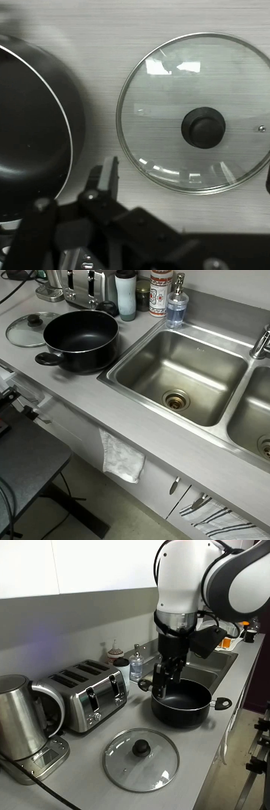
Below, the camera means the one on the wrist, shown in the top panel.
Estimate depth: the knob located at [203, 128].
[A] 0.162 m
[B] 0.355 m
[B] 0.355 m
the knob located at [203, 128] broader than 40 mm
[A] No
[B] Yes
[B] Yes
